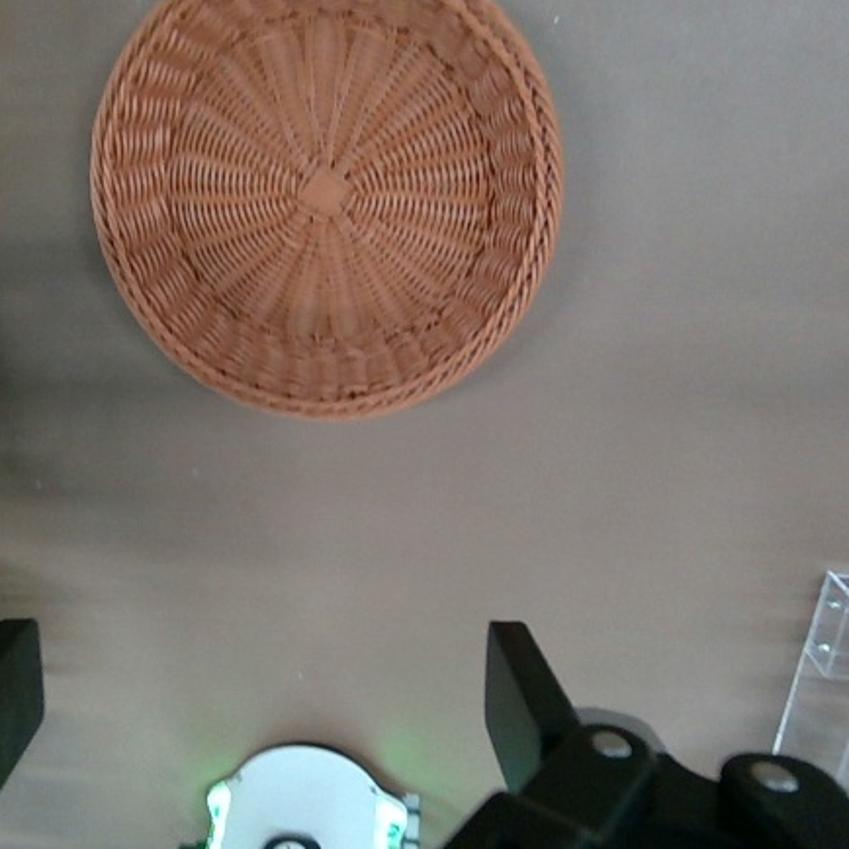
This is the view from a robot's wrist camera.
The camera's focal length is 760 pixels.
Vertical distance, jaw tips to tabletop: 39.9cm
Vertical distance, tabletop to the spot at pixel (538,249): 5.9cm
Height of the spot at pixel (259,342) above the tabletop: 2.2cm
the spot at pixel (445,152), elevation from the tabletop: 1.7cm
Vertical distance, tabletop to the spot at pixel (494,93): 3.4cm
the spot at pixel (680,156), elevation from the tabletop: 0.0cm
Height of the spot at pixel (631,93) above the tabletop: 0.0cm
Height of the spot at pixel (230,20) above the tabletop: 2.7cm
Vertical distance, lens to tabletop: 53.1cm
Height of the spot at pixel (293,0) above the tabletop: 2.5cm
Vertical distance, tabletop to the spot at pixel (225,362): 4.3cm
